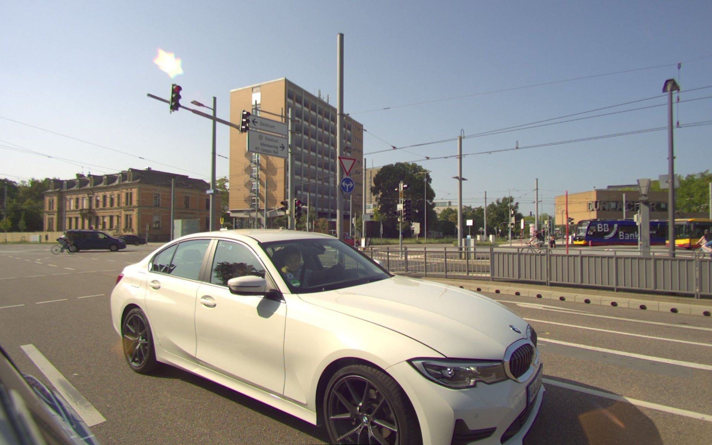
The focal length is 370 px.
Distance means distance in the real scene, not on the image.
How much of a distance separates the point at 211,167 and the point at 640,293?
1974cm

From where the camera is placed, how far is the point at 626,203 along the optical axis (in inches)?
2098

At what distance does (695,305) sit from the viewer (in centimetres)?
738

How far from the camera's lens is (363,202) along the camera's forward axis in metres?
31.1

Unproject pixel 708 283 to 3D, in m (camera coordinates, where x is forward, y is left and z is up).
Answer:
(7.58, -7.33, -1.24)

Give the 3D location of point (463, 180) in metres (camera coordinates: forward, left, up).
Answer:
(22.57, -6.89, 2.45)

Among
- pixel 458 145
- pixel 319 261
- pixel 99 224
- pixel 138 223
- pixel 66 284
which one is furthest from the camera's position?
pixel 99 224

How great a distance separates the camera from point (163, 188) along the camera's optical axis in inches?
2889

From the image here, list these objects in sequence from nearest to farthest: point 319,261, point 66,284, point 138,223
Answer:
point 319,261 → point 66,284 → point 138,223

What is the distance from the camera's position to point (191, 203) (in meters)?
78.5

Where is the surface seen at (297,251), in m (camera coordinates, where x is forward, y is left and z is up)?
(4.42, 0.63, -0.35)

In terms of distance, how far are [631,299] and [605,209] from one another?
54.6 meters

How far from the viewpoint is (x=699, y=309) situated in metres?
7.17

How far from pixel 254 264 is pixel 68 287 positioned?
8.10m

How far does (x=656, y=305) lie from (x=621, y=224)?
47551 mm

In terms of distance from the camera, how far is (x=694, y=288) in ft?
25.3

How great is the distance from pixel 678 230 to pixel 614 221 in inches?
1815

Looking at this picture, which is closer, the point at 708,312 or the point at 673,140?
the point at 708,312

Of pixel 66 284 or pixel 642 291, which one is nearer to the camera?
pixel 642 291

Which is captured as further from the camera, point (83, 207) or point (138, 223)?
point (83, 207)

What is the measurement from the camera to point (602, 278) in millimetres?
8766

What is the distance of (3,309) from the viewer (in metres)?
7.09

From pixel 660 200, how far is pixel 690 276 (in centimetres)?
5999
